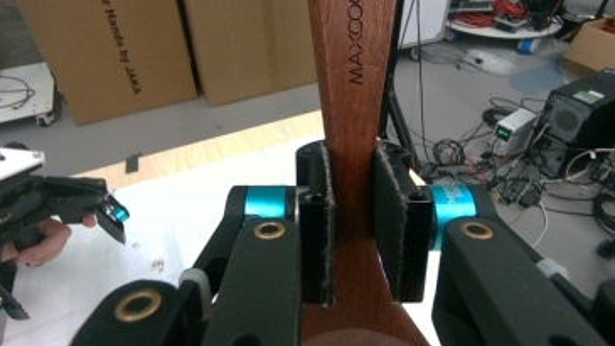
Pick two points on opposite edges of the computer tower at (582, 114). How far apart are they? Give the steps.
True size ≈ 50.1 cm
Edges: (548, 176), (609, 69)
Apparent size = √((609 - 548)² + (176 - 69)²) = 123 px
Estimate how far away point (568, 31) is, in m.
2.548
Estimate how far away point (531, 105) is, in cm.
199.0
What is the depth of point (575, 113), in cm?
134.6
